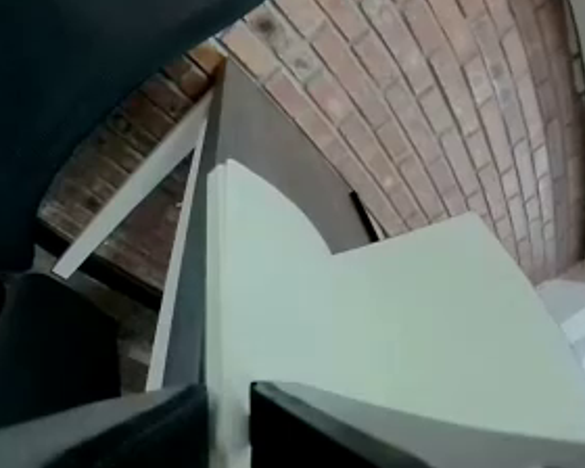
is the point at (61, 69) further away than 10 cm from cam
yes
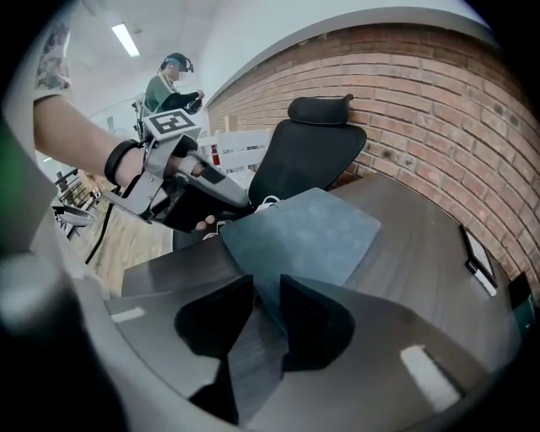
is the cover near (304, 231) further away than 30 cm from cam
no
